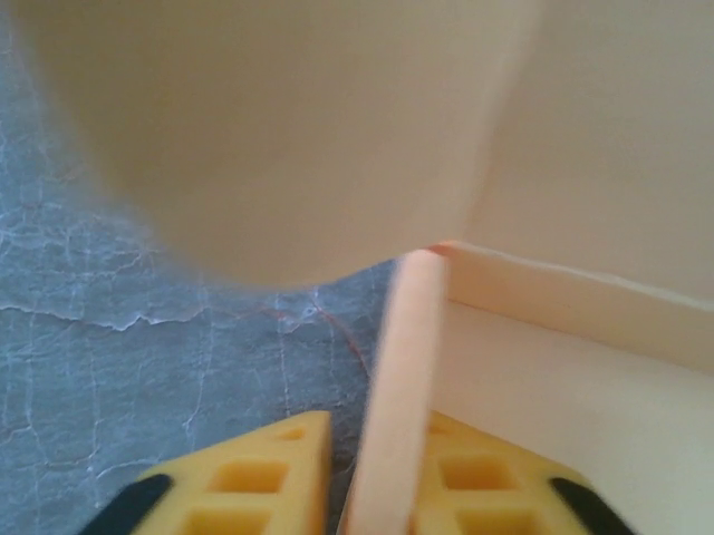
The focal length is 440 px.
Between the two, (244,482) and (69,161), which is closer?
(244,482)

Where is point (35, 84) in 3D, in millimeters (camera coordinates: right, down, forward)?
(-87, -51, 120)

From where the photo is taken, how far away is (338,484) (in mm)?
95

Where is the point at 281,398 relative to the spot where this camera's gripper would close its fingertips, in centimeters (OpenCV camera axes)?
(-1.7, -0.5, 0.5)

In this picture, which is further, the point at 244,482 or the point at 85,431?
the point at 85,431

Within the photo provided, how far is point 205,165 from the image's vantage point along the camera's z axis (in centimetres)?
10.5

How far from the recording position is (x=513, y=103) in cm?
10.3

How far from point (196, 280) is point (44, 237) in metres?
0.043

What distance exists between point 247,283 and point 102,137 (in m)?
0.055

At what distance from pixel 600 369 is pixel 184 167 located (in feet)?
0.344

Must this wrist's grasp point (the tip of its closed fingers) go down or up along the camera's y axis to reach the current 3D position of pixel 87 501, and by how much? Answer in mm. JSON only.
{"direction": "down", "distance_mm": 18}

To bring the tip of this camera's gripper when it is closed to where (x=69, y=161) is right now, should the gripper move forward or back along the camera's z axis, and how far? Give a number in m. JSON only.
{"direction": "forward", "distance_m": 0.021}

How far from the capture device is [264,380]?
0.100 meters

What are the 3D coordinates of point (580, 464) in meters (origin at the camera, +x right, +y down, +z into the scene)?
(0.047, 0.040, 0.089)

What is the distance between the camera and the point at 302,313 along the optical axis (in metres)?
0.102

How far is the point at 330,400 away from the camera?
9.8cm

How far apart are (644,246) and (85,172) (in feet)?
0.441

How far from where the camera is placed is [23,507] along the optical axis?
9.8 centimetres

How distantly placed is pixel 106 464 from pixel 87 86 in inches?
3.71

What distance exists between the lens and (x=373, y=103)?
0.339ft

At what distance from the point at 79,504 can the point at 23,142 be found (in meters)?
0.093

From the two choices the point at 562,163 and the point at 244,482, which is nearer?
the point at 244,482

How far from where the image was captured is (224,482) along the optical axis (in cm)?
7.0

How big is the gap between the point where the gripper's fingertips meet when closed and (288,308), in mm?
31

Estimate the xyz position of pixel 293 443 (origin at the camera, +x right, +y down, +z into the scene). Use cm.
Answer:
(-1.0, 3.0, 7.5)
